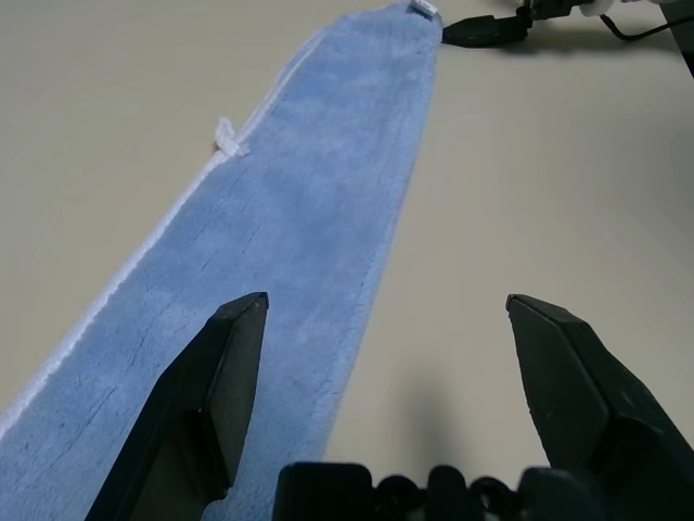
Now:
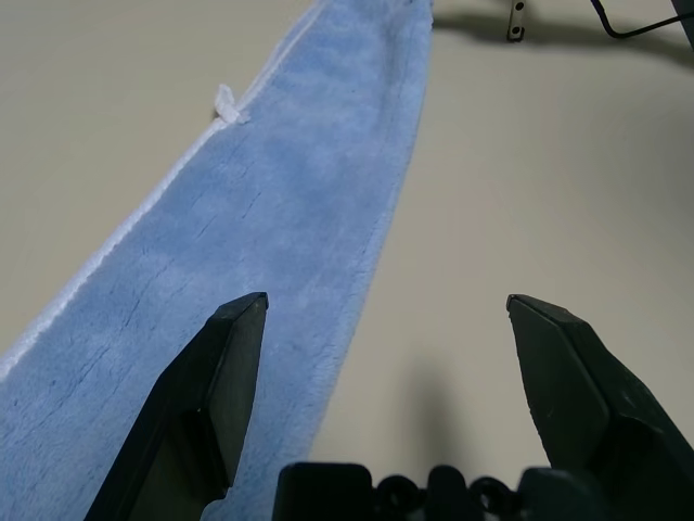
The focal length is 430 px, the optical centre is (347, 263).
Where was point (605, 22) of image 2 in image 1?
[613, 27]
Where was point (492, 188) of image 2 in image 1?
[495, 199]
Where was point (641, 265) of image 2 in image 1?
[645, 273]
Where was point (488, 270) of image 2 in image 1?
[489, 281]
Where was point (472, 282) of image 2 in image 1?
[472, 293]
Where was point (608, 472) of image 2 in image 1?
on the gripper
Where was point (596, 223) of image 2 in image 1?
[600, 231]
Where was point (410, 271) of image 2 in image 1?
[412, 283]
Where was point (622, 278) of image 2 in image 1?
[625, 286]
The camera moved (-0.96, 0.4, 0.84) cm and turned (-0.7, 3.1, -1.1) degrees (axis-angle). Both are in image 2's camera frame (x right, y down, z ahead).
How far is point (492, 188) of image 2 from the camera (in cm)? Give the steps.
Match in image 1: (495, 199)
Lens distortion: small
Without the rotation = (495, 199) rotated by (0.7, -3.1, 1.1) degrees = (471, 197)
Parallax in x = 471 - 492 = -21 px
Pixels from centre = 471 - 347 = 124 px
Depth = (focal length * move right - pixels from centre * move ahead) / parallax = (430 * (-0.96) - 124 * 0.84) / (-21) = (-412.8 - 104.16) / (-21) = -516.96 / (-21) = 24.6 cm
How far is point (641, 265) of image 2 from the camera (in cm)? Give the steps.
Match in image 1: (645, 273)
Lens distortion: small
Without the rotation = (645, 273) rotated by (0.7, -3.1, 1.1) degrees = (612, 273)
Parallax in x = 612 - 641 = -29 px
Pixels from centre = 612 - 347 = 265 px
Depth = (focal length * move right - pixels from centre * move ahead) / parallax = (430 * (-0.96) - 265 * 0.84) / (-29) = (-412.8 - 222.6) / (-29) = -635.4 / (-29) = 21.9 cm
